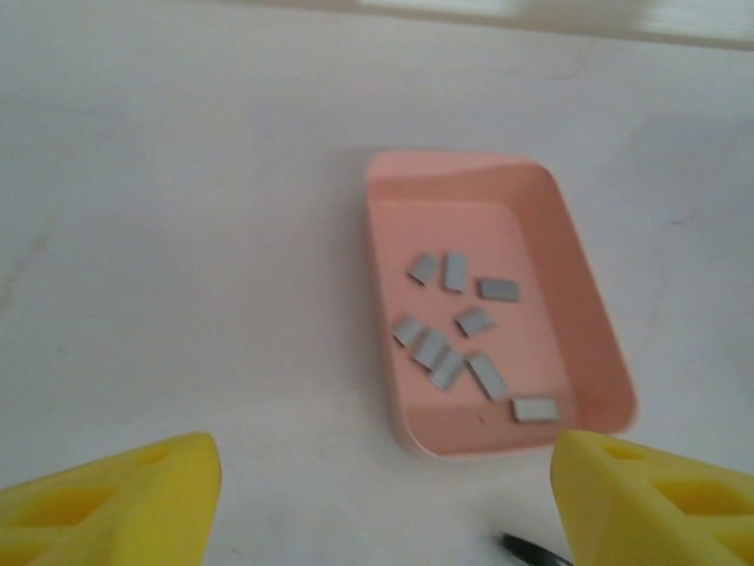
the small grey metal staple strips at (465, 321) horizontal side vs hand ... right
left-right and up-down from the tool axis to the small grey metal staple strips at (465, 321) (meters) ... right 0.051 and down 0.072
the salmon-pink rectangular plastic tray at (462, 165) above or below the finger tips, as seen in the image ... above
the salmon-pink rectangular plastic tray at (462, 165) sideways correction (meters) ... right 0.052
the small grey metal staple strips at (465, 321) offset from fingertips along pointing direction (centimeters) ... 17.6
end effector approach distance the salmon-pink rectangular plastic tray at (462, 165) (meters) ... 0.237
